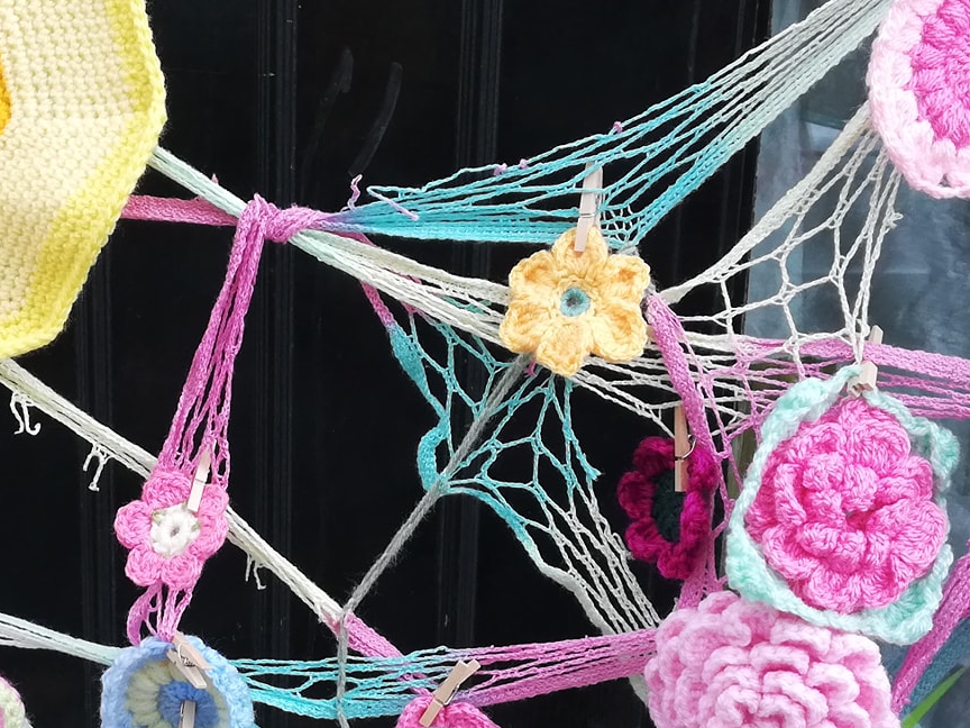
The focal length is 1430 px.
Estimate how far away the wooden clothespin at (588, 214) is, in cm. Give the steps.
Edge pixels: (596, 165), (582, 253)
True size ~ 4.7 cm
Apparent size = sqrt((596 - 582)**2 + (253 - 165)**2) = 89 px
Depth = focal length * true size / apparent size = 1430 * 4.7 / 89 = 75.5 cm
